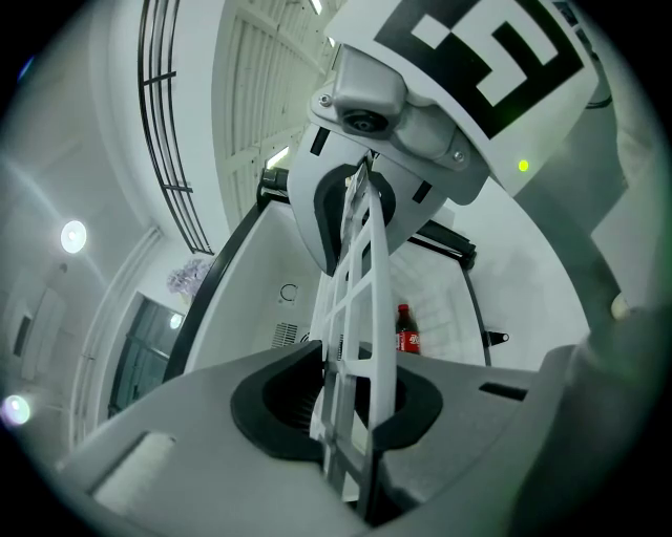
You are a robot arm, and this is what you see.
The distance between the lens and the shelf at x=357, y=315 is ninety-five millimetres.
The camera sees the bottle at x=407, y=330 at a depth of three hundred fifty-eight millimetres.
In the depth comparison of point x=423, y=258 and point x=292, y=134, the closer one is point x=423, y=258.
